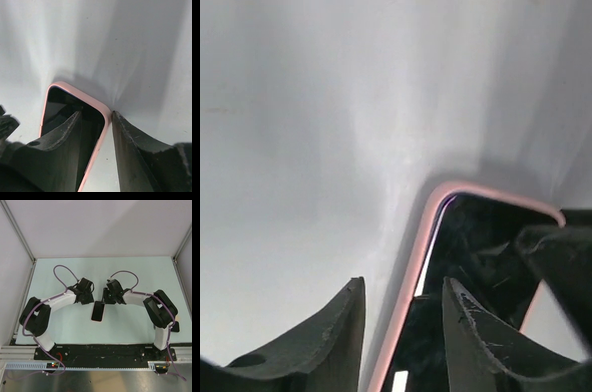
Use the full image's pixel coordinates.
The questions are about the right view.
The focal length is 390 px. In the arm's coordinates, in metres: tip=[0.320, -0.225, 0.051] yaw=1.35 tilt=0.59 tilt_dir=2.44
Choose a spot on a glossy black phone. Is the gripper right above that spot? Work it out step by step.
Glossy black phone: at (475, 233)
Going straight down, the gripper lands at: (378, 247)
Gap right in the picture ~ 0.046 m
Gap up in the picture ~ 0.005 m
Picture right, in the arm's axes = (cos(yaw), sin(yaw)) = (cos(1.35), sin(1.35)) = (0.219, 0.976)
Picture up, in the arm's axes = (-sin(yaw), cos(yaw)) = (-0.976, 0.219)
Move = gap right * picture right + gap up * picture up = 0.046 * (0.219, 0.976) + 0.005 * (-0.976, 0.219) = (0.005, 0.046) m
Goal = tip + move = (0.320, -0.225) + (0.005, 0.046) = (0.325, -0.179) m
Distance to move = sqrt(0.005**2 + 0.046**2) = 0.046 m
Lined up (within 0.02 m)? 0.046 >= 0.02, so no
